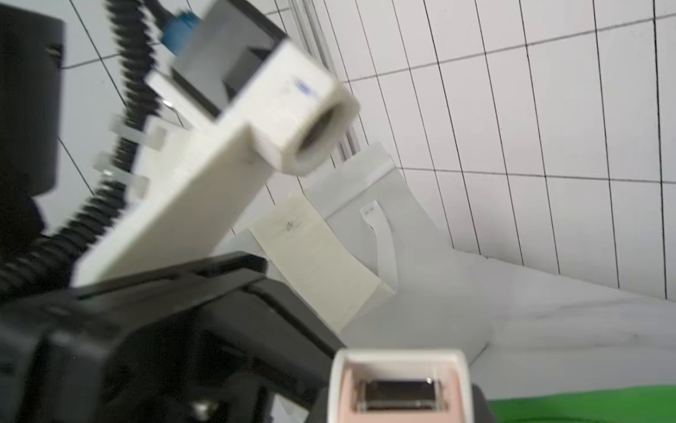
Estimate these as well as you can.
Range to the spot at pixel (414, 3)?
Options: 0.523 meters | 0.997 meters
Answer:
0.523 meters
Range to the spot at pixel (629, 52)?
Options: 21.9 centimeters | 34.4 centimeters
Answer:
34.4 centimeters
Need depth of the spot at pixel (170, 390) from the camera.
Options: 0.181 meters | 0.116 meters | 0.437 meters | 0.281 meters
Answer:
0.116 meters
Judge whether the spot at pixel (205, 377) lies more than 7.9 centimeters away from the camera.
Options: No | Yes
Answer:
Yes
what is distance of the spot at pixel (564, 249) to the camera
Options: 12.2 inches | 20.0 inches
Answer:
20.0 inches
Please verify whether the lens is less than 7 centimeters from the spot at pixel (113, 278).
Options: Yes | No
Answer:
No
